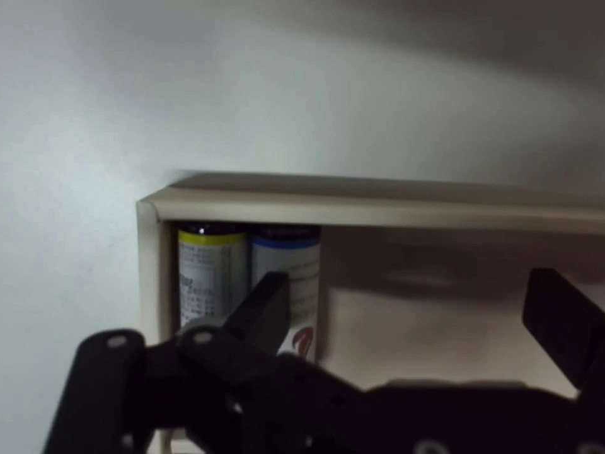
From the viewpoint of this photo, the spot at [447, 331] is 18.4 cm away.
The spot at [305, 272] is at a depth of 15.4 cm.
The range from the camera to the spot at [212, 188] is 16.9 cm.
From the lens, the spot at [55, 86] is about 16.0 cm away.
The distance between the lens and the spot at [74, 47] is 15.7 cm.
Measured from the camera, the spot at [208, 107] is 16.2 cm away.
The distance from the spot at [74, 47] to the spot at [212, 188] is 6.4 cm.
